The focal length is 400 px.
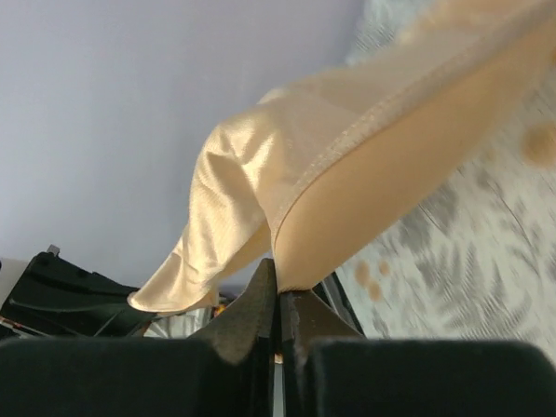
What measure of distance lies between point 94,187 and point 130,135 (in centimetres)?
12.8

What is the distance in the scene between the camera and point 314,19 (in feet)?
2.116

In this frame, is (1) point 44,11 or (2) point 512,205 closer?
(2) point 512,205

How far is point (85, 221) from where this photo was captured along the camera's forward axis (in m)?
0.776

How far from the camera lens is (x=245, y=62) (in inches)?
26.06

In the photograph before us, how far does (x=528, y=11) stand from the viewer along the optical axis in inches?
7.44

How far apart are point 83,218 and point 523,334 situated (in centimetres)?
72.9

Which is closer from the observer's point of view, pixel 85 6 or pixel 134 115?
pixel 85 6

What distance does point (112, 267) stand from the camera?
0.863 meters

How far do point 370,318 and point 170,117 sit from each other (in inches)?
17.97

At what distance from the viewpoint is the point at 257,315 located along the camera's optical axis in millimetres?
88

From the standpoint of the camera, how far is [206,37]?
622mm

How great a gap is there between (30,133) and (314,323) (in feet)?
2.324

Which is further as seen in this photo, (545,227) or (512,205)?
(512,205)

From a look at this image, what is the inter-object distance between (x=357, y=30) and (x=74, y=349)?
668 mm

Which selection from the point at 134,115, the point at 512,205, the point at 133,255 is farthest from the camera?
the point at 133,255

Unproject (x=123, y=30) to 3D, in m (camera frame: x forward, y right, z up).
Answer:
(0.587, -0.225, 0.259)

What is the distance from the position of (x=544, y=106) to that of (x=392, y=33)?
0.856 feet

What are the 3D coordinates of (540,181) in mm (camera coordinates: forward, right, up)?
(327, 216, 22)

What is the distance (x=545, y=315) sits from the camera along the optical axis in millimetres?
317

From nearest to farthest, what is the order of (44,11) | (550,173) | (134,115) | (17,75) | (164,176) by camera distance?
(550,173)
(44,11)
(17,75)
(134,115)
(164,176)

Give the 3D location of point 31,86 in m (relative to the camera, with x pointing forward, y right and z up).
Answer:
(0.602, -0.368, 0.183)

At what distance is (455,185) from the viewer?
0.414 m
